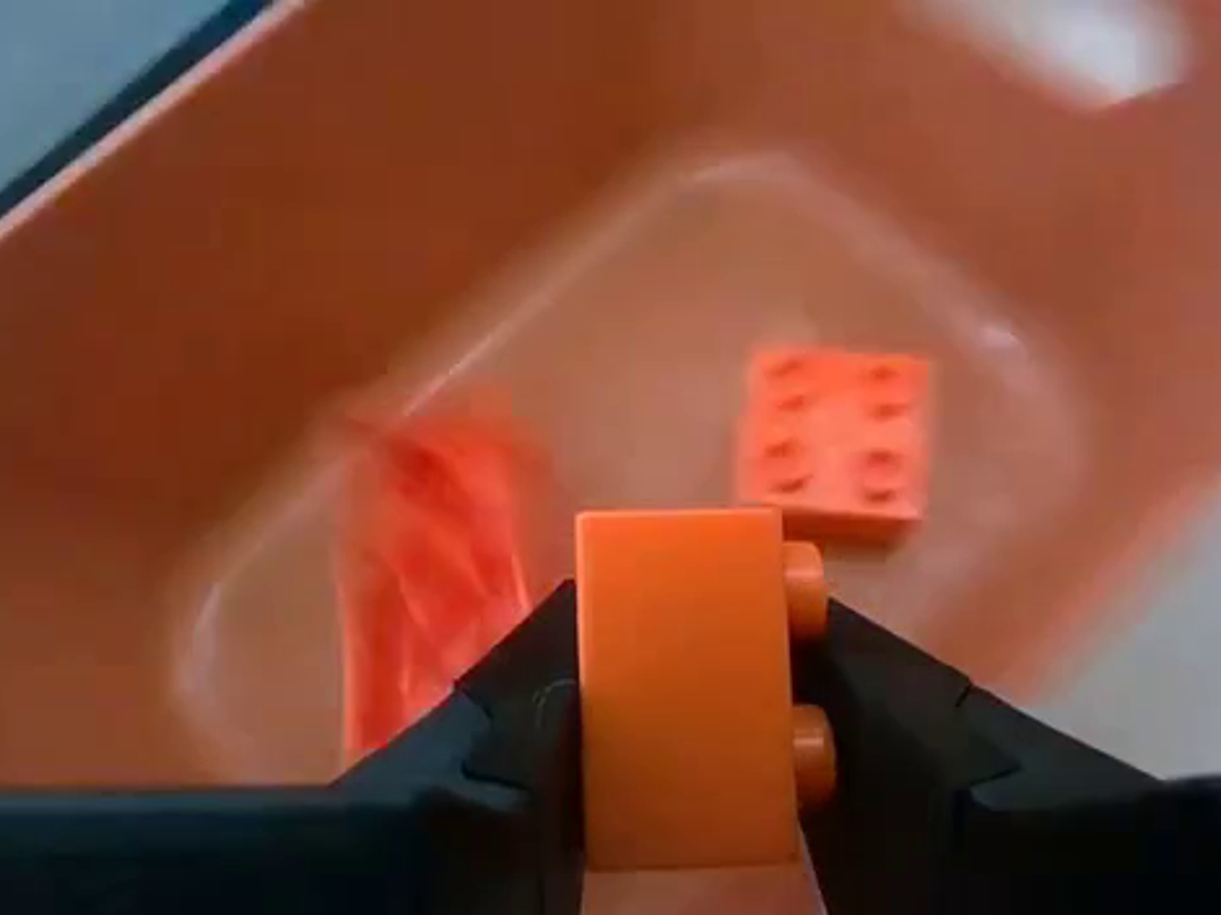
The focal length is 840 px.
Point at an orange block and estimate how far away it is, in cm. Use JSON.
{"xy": [835, 427], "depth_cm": 15.3}
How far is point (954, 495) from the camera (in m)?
0.166
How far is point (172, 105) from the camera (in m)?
0.123
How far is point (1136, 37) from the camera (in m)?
0.119
